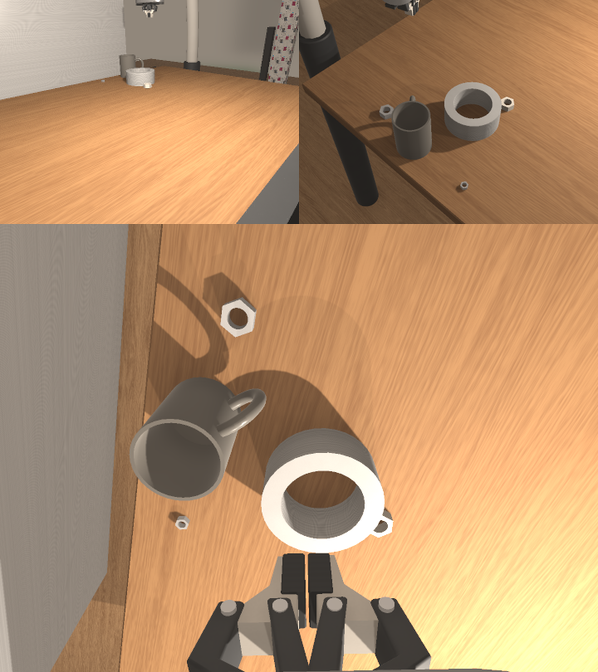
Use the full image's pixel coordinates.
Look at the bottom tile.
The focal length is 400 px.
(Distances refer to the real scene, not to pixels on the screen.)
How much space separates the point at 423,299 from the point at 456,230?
51 millimetres

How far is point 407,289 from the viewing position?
320 millimetres

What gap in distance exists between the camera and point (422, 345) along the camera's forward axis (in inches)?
13.44

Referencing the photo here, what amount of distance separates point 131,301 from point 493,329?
3.452 ft

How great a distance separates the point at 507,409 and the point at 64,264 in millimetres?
840

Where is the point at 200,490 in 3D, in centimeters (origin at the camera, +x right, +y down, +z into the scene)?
(-7.5, 3.3, 31.0)

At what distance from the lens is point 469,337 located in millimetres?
338

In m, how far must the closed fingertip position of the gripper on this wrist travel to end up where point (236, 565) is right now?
0.341

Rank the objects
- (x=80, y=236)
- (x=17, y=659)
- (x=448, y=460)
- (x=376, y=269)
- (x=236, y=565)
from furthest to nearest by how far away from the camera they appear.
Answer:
(x=17, y=659)
(x=80, y=236)
(x=236, y=565)
(x=448, y=460)
(x=376, y=269)

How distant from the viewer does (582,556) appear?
0.452m

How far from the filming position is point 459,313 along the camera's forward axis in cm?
32.9

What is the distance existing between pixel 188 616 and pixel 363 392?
1.172 feet

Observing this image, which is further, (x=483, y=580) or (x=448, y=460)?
(x=483, y=580)

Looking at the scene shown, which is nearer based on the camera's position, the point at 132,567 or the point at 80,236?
the point at 132,567

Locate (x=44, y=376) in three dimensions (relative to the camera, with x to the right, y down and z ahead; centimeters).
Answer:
(-51.5, -14.4, 81.1)

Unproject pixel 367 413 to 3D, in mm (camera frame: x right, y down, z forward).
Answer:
(63, -32, 371)

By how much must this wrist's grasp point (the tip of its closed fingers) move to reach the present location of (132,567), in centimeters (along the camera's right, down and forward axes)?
(-19.5, 9.4, 32.2)

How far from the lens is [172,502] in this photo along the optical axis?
420 millimetres

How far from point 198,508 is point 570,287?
0.390 m

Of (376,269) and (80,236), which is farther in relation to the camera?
(80,236)

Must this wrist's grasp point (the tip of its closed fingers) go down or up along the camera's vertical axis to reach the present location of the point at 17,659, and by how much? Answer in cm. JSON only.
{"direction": "down", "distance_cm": 48.3}

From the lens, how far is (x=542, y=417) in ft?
1.221

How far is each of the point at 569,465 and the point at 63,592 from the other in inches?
51.96

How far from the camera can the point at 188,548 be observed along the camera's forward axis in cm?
45.0

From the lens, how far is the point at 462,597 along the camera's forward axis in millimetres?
484

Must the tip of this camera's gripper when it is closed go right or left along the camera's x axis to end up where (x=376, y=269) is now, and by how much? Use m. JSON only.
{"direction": "right", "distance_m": 0.058}

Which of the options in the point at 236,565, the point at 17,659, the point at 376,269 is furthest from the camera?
the point at 17,659
